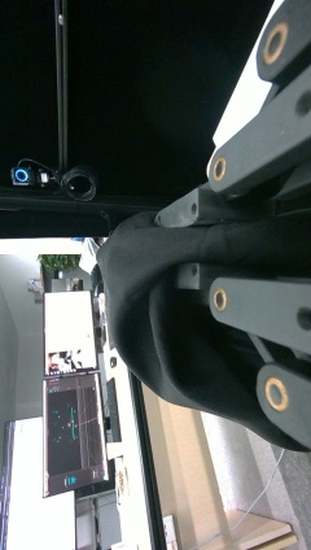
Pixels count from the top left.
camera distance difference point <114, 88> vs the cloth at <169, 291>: 99.5cm
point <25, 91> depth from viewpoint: 103.4cm
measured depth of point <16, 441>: 370.5cm
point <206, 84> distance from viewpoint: 115.2cm
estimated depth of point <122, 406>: 147.5cm
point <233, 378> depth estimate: 10.5cm
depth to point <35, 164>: 125.4cm
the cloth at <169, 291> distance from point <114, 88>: 124.8cm
